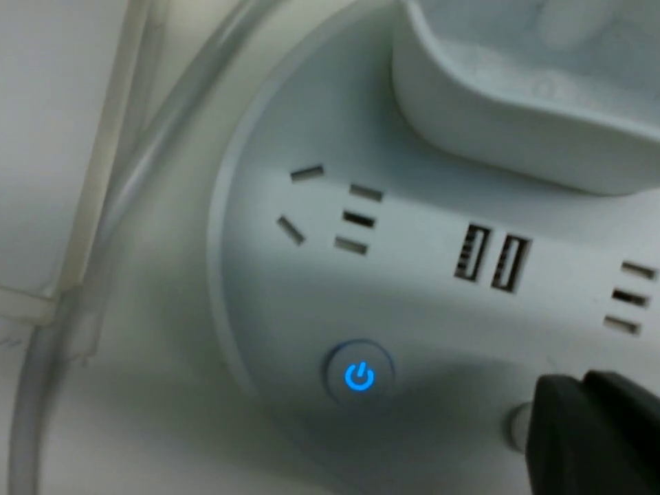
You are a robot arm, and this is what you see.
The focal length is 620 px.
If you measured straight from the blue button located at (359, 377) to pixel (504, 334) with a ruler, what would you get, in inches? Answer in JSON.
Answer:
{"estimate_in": 1.3}
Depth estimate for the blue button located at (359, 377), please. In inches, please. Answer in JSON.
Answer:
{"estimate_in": 5.5}
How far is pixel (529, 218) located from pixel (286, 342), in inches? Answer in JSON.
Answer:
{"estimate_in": 2.4}
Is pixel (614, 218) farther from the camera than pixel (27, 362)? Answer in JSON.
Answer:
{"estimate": false}
